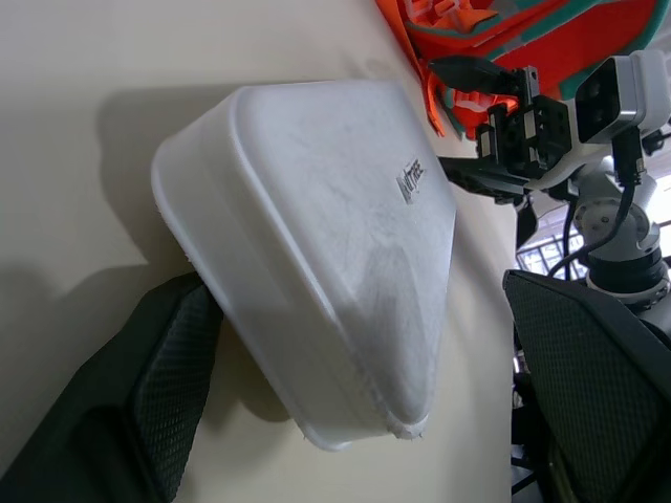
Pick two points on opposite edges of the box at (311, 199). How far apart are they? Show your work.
Physical span: about 7.6 cm
Edge pixels: (240, 89), (434, 388)
Apparent span = sqrt((434 - 240)^2 + (388 - 89)^2) = 356 px
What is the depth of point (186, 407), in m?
0.07
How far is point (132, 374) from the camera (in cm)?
5.9
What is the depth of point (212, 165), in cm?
7.2
